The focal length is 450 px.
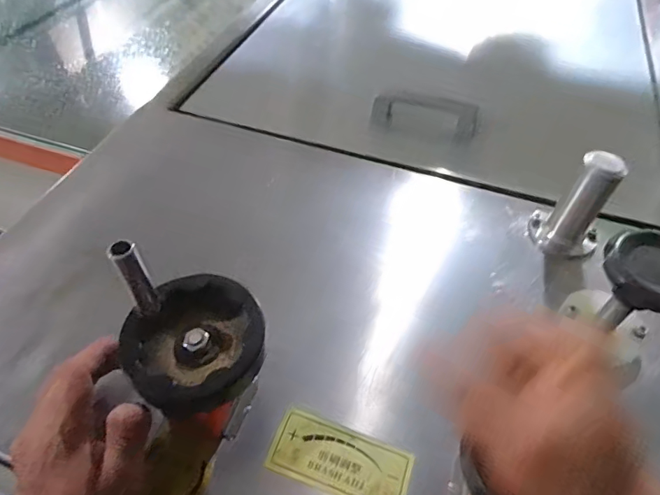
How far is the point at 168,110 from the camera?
634 millimetres

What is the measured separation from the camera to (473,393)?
203 mm

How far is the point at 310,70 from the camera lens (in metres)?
0.756

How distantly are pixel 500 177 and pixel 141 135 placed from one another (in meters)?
0.499

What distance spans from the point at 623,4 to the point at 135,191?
1.086 meters

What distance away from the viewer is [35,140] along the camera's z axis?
781 mm

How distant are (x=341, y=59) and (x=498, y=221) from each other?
1.426ft

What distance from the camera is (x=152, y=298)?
32.0 cm

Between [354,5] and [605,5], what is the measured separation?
0.574 meters

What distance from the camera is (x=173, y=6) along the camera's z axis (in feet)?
4.634

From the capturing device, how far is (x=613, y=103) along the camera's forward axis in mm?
655

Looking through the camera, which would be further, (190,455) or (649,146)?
(649,146)

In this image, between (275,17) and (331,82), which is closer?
(331,82)

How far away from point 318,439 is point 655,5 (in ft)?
3.565

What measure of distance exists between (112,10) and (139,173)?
75.7cm

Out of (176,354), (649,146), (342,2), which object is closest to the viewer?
(176,354)

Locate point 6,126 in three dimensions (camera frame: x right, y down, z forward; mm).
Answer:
(-511, -191, 719)

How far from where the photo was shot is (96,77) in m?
0.801

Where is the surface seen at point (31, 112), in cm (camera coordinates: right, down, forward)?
(-50.0, -22.7, 76.3)

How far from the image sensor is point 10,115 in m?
0.743

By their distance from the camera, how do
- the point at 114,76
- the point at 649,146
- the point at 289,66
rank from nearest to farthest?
1. the point at 649,146
2. the point at 289,66
3. the point at 114,76

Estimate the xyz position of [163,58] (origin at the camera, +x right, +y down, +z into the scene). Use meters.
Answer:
(-0.328, -0.373, 0.898)
